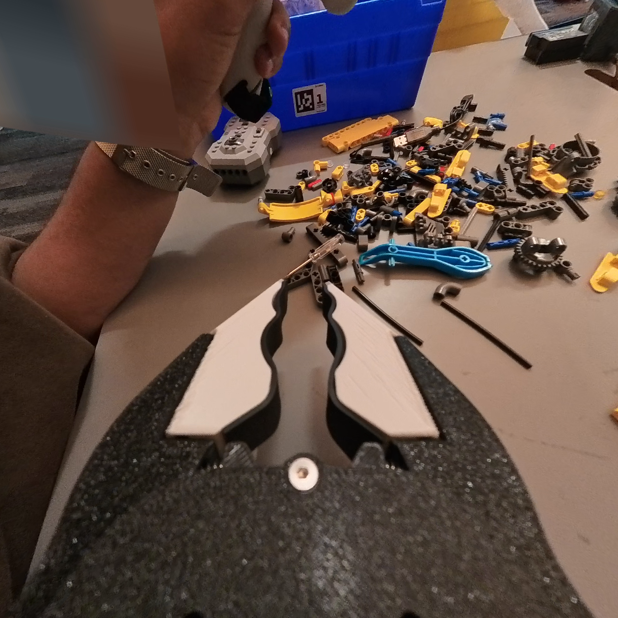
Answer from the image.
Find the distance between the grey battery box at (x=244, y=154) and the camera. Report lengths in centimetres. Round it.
About 26 cm.
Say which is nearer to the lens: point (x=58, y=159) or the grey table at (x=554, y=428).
The grey table at (x=554, y=428).
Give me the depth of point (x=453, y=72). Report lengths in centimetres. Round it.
About 38 cm.
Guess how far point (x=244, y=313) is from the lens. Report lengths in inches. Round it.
About 4 in.
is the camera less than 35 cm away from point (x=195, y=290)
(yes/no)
Yes.
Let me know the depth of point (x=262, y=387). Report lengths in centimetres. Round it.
About 7 cm.
